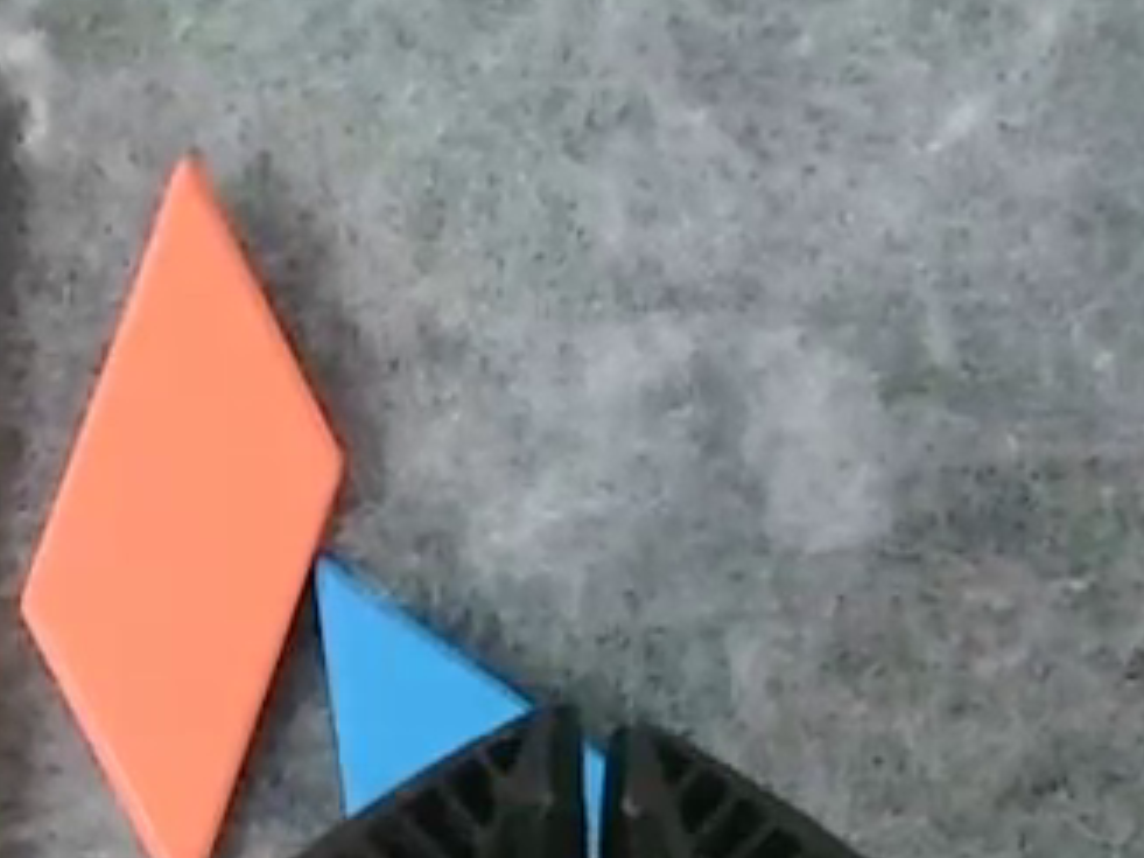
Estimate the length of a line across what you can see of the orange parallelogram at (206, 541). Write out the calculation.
Real size ≈ 2.5 cm
Opposite edges: (62, 489), (309, 578)
Apparent size = √((309 - 62)² + (578 - 489)²) = 263 px
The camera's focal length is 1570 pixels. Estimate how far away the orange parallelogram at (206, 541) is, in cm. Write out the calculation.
Distance from the camera = focal length · real size / apparent size = 1570 · 2.5 / 263 = 14.9 cm
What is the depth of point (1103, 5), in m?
0.17
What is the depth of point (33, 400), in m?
0.17
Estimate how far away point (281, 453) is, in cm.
16.1
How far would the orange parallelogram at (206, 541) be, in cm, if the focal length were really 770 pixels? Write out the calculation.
Distance from the camera = focal length · real size / apparent size = 770 · 2.5 / 263 = 7.3 cm
